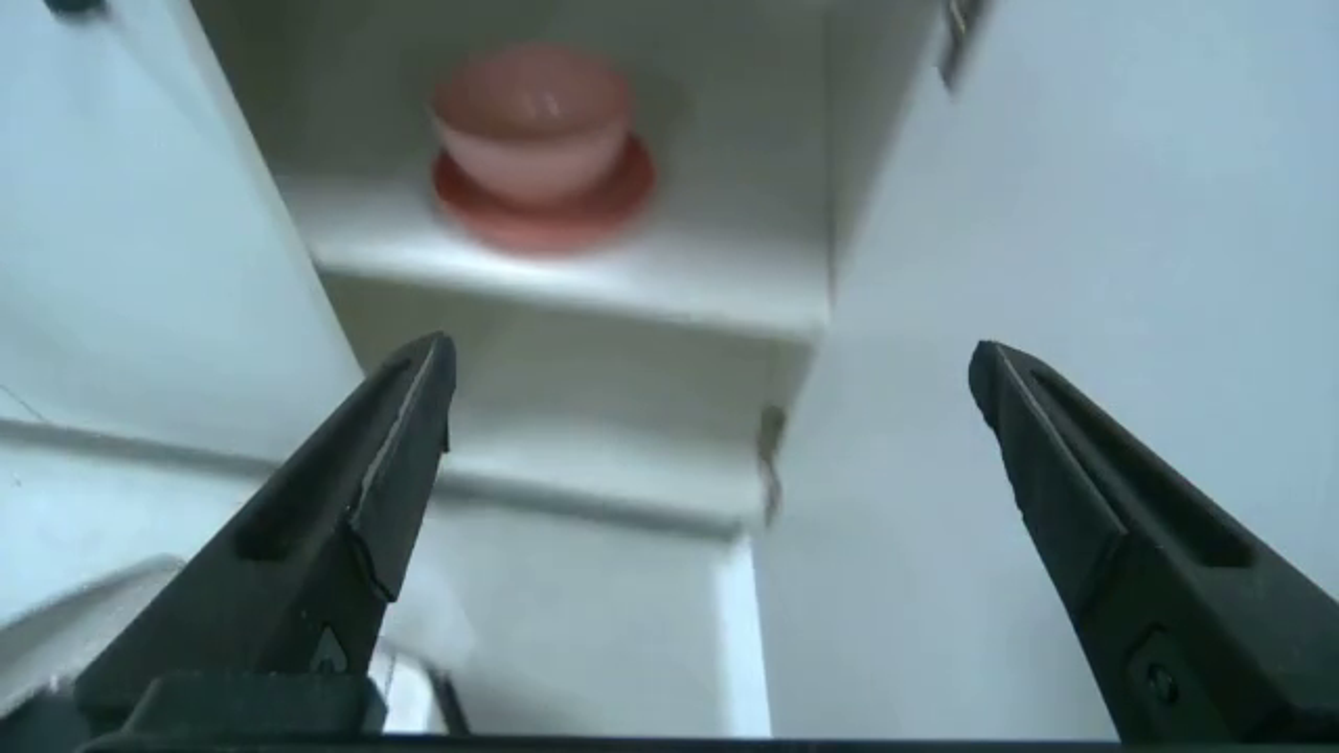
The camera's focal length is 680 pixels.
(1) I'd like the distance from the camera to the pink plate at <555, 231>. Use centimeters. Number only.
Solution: 50.4
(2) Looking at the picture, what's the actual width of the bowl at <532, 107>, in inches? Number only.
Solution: 5.6
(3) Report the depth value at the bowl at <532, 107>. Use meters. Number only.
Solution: 0.549
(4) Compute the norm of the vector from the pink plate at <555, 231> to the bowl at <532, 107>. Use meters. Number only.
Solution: 0.122
